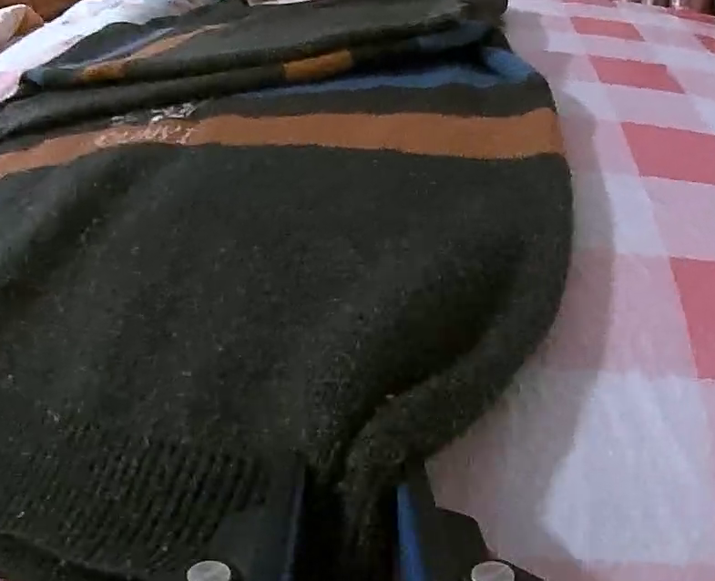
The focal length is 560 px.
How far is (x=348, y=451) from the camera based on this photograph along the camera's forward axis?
0.389 ft

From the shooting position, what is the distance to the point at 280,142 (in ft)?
0.80

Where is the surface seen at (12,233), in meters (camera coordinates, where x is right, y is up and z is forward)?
(-0.150, 0.027, 0.210)

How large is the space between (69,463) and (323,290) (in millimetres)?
87

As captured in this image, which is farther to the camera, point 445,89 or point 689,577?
point 445,89

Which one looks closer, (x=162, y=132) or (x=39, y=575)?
(x=39, y=575)

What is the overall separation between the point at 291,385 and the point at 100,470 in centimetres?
5.3

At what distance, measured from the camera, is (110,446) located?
128mm

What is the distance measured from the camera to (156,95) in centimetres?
30.8

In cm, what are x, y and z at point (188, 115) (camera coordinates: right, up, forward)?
(-9.1, 9.6, 28.4)

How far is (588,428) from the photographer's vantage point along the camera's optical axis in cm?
12.8

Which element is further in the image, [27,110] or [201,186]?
[27,110]

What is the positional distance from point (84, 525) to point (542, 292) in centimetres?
13.6

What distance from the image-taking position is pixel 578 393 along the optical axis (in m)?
0.14

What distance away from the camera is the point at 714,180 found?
20.6 centimetres

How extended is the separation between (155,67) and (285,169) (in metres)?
0.17

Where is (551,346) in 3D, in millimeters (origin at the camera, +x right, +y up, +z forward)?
(54, -15, 149)

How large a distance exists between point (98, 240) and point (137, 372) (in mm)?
80

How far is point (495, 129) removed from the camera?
9.01 inches

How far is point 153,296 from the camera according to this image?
17.2 cm

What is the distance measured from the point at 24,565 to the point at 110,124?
0.26 meters

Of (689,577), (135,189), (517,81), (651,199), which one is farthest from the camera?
(517,81)

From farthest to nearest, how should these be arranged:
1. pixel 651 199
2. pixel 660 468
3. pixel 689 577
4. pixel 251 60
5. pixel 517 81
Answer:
1. pixel 251 60
2. pixel 517 81
3. pixel 651 199
4. pixel 660 468
5. pixel 689 577
